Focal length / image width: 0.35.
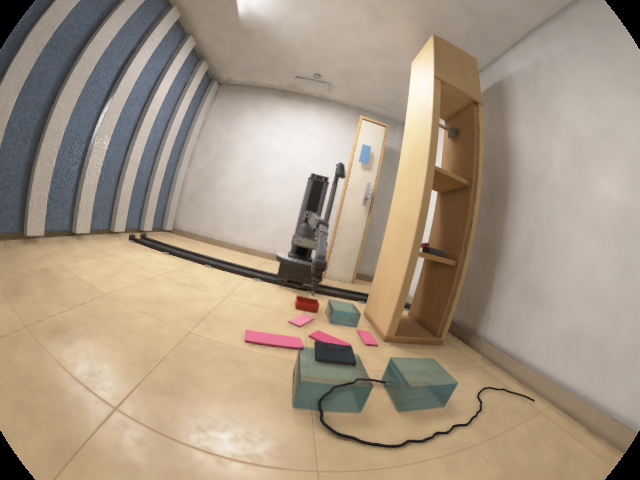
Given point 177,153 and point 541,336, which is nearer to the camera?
point 541,336

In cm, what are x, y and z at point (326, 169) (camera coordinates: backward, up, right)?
(-303.4, 98.6, 9.1)

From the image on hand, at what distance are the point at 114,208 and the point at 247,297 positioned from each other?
176.6 cm

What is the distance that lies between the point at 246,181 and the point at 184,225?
3.753ft

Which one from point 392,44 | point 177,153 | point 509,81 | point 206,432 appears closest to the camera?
point 206,432

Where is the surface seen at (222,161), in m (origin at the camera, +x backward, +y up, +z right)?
(-2.893, 1.132, -1.406)

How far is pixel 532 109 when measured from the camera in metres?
0.89

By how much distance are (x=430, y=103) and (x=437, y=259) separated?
3.273ft

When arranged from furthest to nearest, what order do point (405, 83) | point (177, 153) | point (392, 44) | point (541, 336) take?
point (177, 153)
point (405, 83)
point (392, 44)
point (541, 336)

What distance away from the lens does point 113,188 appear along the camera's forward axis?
1.53m

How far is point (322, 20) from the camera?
1438mm

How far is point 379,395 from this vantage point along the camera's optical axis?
65.7 cm

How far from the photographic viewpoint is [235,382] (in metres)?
0.57

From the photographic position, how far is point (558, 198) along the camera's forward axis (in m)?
0.75

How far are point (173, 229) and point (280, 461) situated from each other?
334.0cm

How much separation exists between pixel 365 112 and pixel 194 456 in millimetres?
3814

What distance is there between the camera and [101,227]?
1.47 m

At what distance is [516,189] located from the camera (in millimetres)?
1108

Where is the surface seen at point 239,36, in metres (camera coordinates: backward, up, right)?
(-1.734, 2.378, -0.941)

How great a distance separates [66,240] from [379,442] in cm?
233.5

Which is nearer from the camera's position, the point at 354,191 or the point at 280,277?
the point at 280,277

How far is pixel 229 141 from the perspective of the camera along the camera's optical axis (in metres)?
2.88

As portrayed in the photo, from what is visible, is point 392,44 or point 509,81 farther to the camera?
point 392,44
